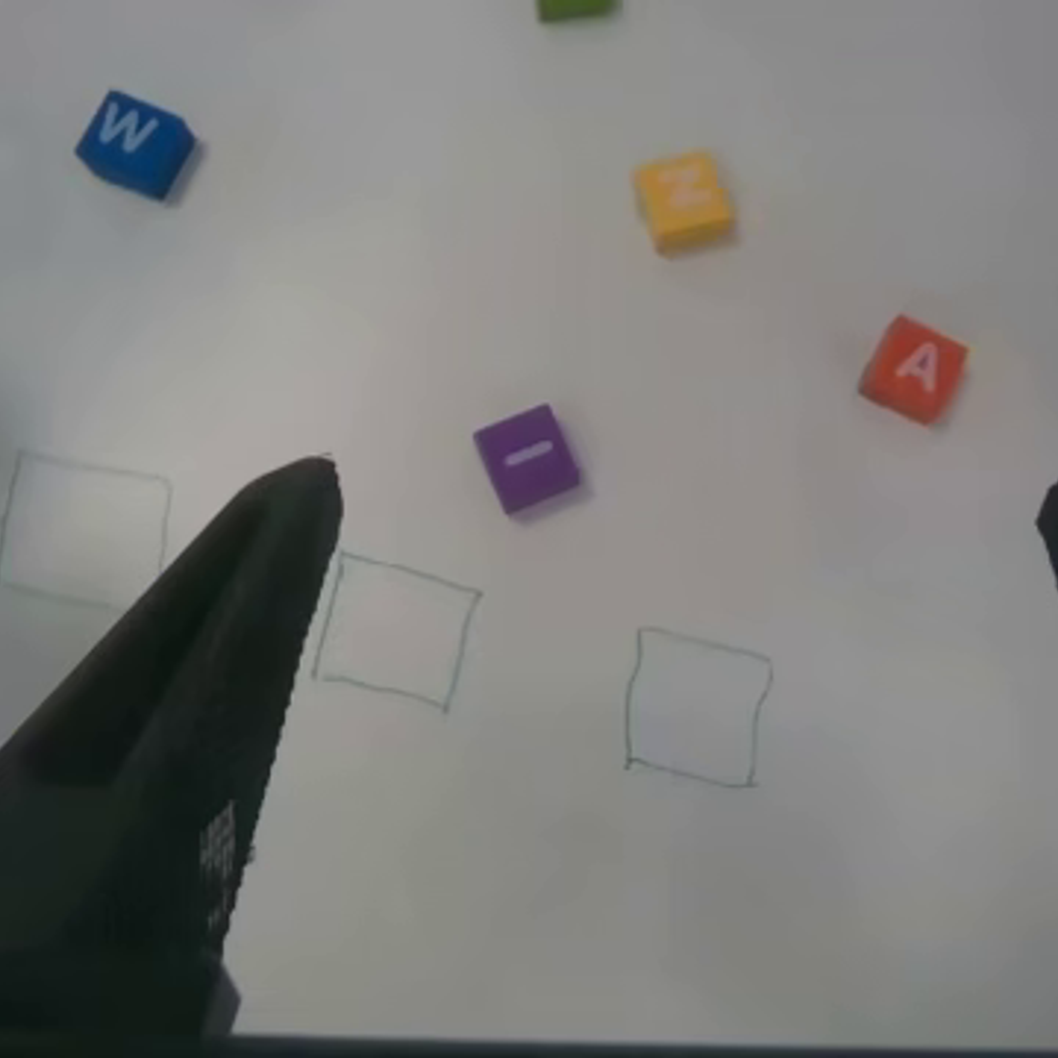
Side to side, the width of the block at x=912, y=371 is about 3.5 centimetres.
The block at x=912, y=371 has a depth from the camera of 35.5 centimetres.
